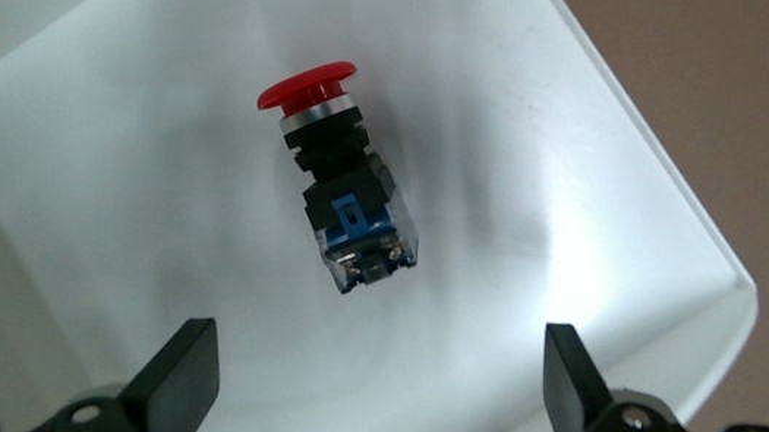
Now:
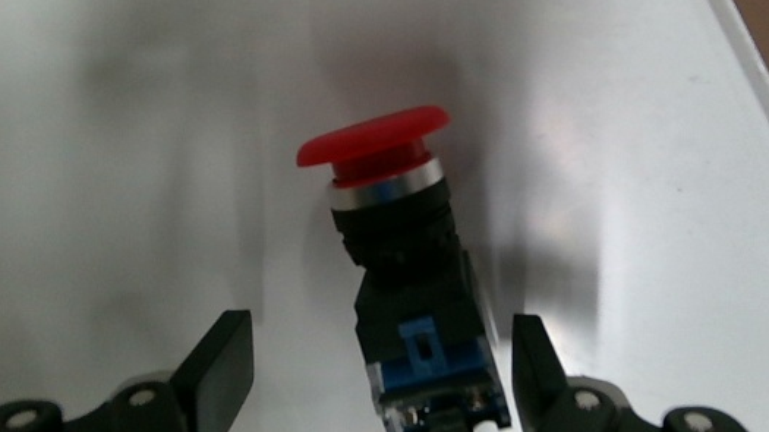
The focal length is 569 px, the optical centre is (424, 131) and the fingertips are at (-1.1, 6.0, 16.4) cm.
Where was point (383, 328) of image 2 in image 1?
[323, 205]
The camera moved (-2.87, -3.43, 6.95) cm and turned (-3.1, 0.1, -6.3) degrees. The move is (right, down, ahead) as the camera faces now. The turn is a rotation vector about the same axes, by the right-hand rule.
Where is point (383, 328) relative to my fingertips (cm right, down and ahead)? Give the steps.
Same point in image 1: (323, 205)
Lens distortion: small
With the camera's turn undone = (323, 205) rotated by (3.1, -0.1, 6.3) degrees = (317, 162)
Disparity in y = 162 - 328 = -166 px
Pixels from centre = 162 - 131 = 31 px
Depth = (focal length * move down - pixels from centre * move ahead) / disparity = (569 * (-3.43) - 31 * 6.95) / (-166) = (-1951.67 - 215.45) / (-166) = -2167.12 / (-166) = 13.1 cm
Right of the camera = (x - centre x) * depth / focal length = (383 - 424) * 13.1 / 569 = -0.9 cm
Down from the camera = (y - centre y) * depth / focal length = (328 - 131) * 13.1 / 569 = 4.5 cm
Offset = (right, down, depth) - fingertips = (-0.9, 4.5, 13.1) - (-1.1, 6.0, 16.4) = (0.2, -1.5, -3.3) cm
Between the fingers? no
